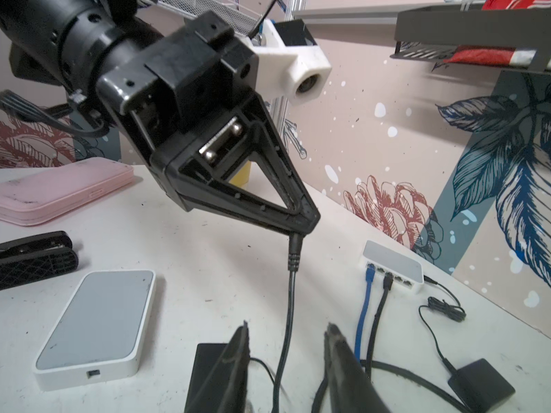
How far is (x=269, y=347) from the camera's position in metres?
0.254

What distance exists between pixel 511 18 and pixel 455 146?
234mm

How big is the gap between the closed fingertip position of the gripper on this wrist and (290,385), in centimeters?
17.2

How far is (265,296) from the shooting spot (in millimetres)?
311

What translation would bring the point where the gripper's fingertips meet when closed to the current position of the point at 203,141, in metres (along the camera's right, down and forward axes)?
(-0.040, -0.079, 0.021)

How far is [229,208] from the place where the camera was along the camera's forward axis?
12.6 cm

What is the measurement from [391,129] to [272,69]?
485mm

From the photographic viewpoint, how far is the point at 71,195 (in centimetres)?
37.4

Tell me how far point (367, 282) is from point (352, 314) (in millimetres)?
65

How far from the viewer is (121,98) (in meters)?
0.088

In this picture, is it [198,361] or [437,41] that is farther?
[437,41]

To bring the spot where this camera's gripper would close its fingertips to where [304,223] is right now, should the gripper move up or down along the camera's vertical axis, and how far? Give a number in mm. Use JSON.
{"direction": "up", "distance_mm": 40}

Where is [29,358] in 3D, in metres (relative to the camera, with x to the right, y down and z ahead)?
(-0.209, 0.121, 0.212)

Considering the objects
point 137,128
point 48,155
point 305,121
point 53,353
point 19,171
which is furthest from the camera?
point 305,121

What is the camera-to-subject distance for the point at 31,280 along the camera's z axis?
0.885ft

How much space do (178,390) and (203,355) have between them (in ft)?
0.110

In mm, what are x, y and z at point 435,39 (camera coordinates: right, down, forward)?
(235, -230, 325)

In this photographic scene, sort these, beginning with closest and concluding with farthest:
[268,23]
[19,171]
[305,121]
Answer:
1. [268,23]
2. [19,171]
3. [305,121]

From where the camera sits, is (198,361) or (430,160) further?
(430,160)

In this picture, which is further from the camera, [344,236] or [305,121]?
[305,121]

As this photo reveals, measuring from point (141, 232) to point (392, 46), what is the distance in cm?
62.9

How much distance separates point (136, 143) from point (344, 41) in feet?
2.213

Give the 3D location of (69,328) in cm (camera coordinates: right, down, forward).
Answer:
(-18.1, 10.0, 21.7)

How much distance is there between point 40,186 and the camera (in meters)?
0.373

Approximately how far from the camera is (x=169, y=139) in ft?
0.373

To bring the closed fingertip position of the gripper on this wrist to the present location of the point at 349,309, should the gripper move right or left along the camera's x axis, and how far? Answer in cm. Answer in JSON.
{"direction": "right", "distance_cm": 9.9}

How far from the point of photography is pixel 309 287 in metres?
0.341
